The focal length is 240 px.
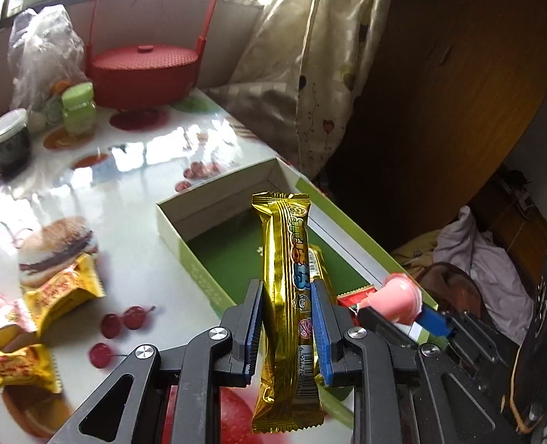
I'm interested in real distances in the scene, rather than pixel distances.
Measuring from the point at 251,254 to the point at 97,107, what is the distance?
36.6 centimetres

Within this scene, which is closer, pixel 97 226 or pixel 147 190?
pixel 97 226

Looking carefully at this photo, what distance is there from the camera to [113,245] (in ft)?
0.589

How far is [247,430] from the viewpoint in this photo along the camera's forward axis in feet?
0.402

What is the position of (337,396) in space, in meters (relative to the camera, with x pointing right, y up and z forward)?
(0.049, -0.139, 0.152)

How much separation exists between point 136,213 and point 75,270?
3.39 inches

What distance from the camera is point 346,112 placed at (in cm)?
61.7

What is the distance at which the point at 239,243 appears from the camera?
22.2 centimetres

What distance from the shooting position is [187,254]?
168 millimetres

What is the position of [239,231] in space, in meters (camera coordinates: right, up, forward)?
(-0.032, -0.009, 0.230)

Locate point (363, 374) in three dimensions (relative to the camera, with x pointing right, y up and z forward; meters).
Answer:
(0.026, -0.045, 0.059)

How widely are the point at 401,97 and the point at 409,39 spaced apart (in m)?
0.225

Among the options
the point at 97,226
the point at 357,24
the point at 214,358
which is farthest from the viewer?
the point at 357,24

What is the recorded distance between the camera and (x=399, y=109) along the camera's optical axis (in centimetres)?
71.6

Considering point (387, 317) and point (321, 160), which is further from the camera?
point (321, 160)

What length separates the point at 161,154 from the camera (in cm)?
27.1

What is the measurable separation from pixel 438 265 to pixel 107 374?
86.6 centimetres

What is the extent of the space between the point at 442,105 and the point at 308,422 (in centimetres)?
90.8

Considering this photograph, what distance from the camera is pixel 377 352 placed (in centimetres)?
6.5

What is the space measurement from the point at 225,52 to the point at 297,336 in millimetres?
740

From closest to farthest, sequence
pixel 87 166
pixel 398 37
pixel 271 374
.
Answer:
pixel 271 374
pixel 87 166
pixel 398 37

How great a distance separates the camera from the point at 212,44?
0.528 m

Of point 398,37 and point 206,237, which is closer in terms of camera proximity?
point 206,237
